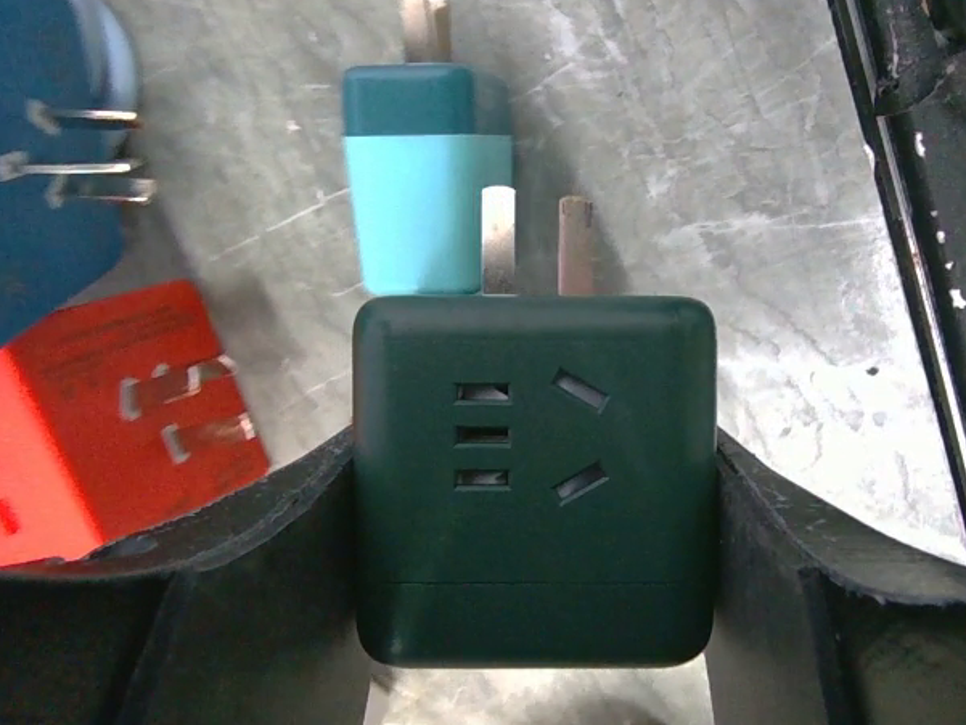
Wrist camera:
Considering only the image's vertical axis, to reach the red cube adapter at 74,436, which way does the blue cube adapter at 8,243 need to move?
=> down
Relative to the red cube adapter at 74,436, is the gripper positioned on the left or the right in this image?
=> right
If the robot moves its gripper to the right, does the gripper move toward the blue cube adapter at 8,243? Write 1 for yes and 0 for no.
=> 0
